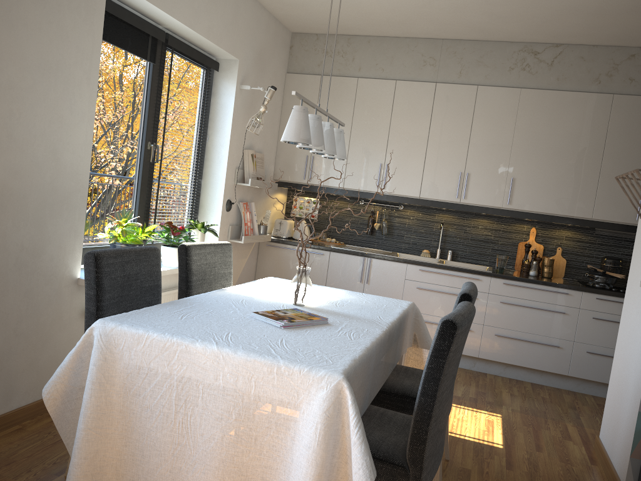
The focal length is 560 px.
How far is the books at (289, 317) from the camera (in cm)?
233.8
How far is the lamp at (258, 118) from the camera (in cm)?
442.1
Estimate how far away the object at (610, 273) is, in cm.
468.7
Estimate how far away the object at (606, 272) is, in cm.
465.5
